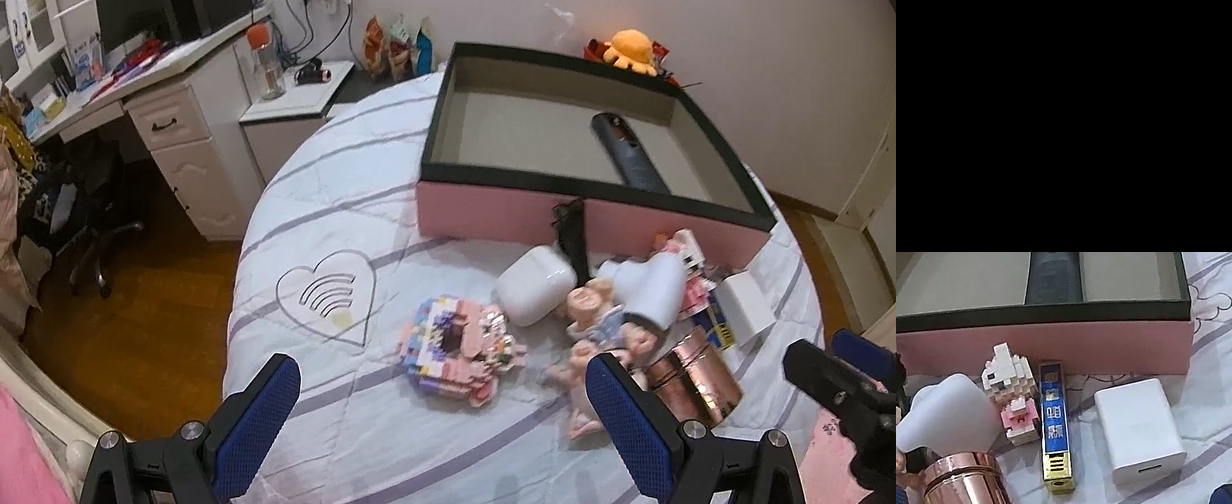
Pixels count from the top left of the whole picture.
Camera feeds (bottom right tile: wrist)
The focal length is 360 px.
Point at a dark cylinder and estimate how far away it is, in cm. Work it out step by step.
Pixel: (1054, 265)
Edges: (1029, 261), (1080, 260)
Size in the image = sqrt((1080 - 1029)^2 + (261 - 260)^2) = 51 px
True size: about 4.3 cm
Depth = focal length * true size / size in the image = 360 * 4.3 / 51 = 30.4 cm
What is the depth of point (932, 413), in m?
0.183
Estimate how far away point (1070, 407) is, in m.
0.222
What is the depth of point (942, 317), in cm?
21.1
